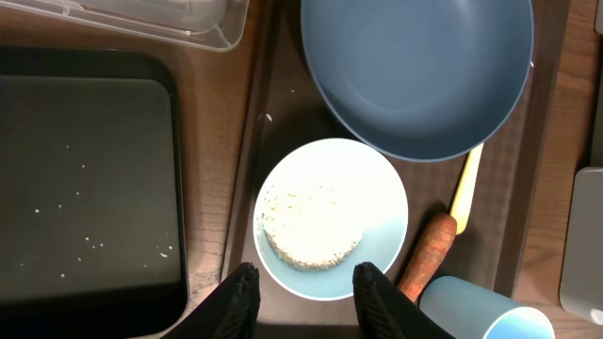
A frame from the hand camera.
> If the frame stays fixed, which way must the picture move to put the black bin at (86, 189) in the centre, left or right?
A) right
B) left
A
> Which half of the photo could you skip when looking for the part of the black bin at (86, 189), left or right?
A) right
B) left
A
